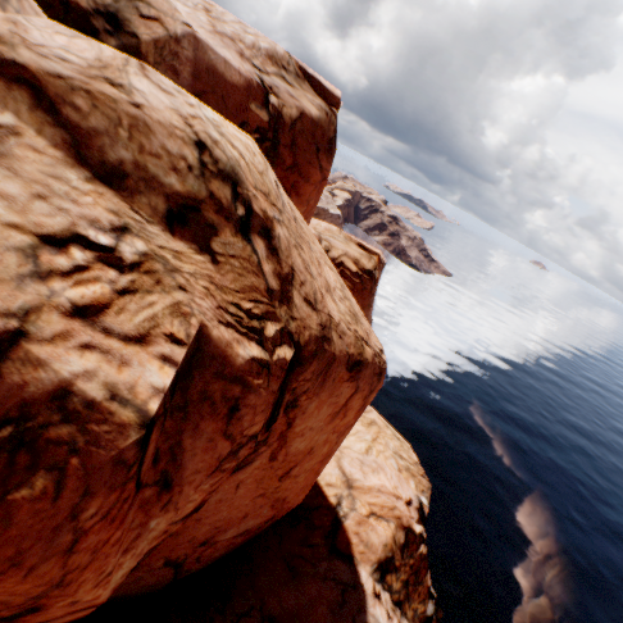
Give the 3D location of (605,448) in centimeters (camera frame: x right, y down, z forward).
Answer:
(5481, 2593, 8210)

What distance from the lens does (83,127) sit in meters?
5.68

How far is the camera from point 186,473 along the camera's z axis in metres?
5.86

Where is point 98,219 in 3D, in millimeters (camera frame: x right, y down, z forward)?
(-2886, -1231, 5315)

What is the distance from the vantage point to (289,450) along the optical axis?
11.1 meters

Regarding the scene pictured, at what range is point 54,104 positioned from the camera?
17.8ft

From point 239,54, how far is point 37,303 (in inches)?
499

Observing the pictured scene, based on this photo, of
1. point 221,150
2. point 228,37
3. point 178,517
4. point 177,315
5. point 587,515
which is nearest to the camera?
point 177,315

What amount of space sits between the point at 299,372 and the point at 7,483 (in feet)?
20.8

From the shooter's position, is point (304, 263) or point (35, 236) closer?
point (35, 236)

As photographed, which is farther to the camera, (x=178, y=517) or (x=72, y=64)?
(x=178, y=517)

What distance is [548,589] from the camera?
41881 mm

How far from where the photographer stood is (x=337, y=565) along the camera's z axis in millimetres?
15135

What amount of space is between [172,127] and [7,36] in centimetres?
241

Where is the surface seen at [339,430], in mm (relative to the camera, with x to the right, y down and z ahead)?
(849, 3961, 13629)

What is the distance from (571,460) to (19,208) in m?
83.2

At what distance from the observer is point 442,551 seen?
38802 mm

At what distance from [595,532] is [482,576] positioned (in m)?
26.3

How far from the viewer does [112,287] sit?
485cm

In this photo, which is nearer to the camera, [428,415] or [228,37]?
[228,37]

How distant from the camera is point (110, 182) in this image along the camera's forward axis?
584 cm

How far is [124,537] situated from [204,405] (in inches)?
79.2

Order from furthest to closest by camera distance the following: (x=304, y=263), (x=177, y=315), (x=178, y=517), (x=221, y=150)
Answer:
(x=304, y=263) > (x=221, y=150) > (x=178, y=517) > (x=177, y=315)
